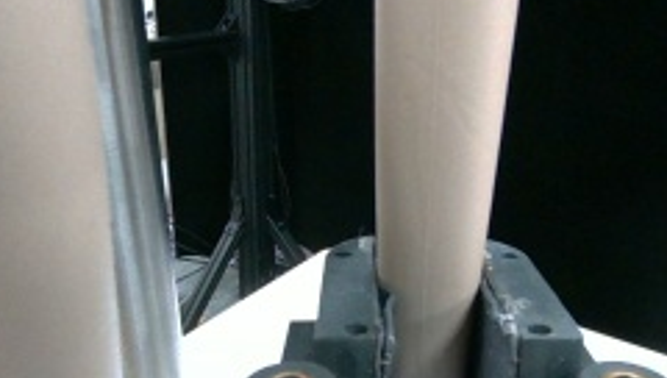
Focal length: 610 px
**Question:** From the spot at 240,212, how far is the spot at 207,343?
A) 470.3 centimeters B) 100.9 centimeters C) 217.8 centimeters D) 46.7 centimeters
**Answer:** B

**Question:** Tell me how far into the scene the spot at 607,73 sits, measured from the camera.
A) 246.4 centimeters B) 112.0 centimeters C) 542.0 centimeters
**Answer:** B

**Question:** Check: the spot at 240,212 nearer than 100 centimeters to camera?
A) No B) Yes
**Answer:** A

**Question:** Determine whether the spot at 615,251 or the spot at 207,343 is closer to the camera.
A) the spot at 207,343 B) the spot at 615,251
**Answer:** A

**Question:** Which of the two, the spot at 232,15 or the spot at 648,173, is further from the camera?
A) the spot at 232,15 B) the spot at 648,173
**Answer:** A

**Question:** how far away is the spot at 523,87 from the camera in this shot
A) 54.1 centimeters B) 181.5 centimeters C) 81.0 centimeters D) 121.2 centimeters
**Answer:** D

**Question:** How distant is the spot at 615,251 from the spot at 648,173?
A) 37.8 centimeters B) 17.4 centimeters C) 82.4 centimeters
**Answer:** B

